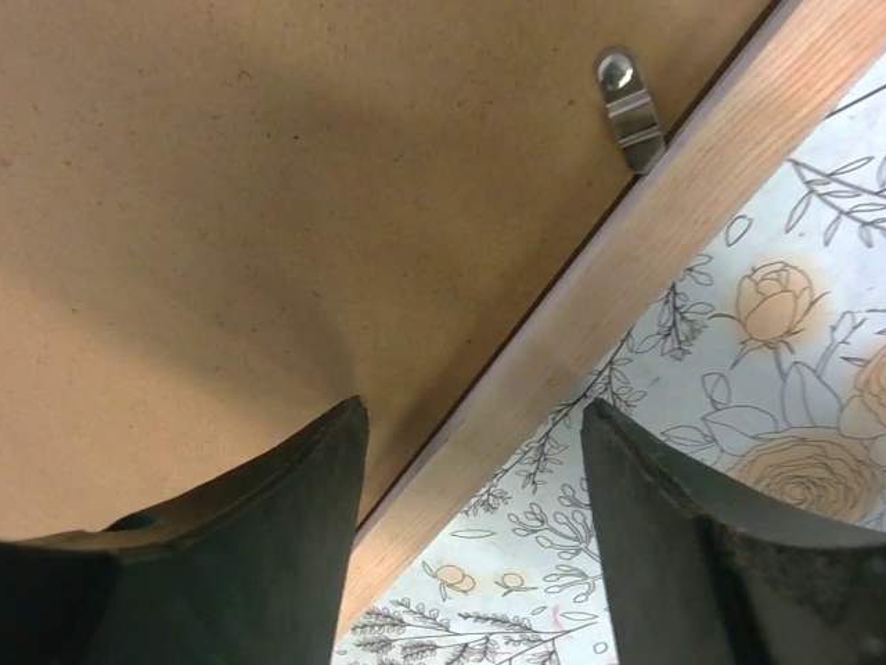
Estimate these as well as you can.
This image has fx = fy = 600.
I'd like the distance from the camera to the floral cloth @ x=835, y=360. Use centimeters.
14 cm from the camera.
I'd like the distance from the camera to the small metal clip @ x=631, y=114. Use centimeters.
11 cm from the camera.
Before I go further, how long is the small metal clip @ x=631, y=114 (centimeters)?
Best guess, 2 cm.
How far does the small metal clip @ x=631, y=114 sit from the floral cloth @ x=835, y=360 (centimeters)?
Best guess: 8 cm.
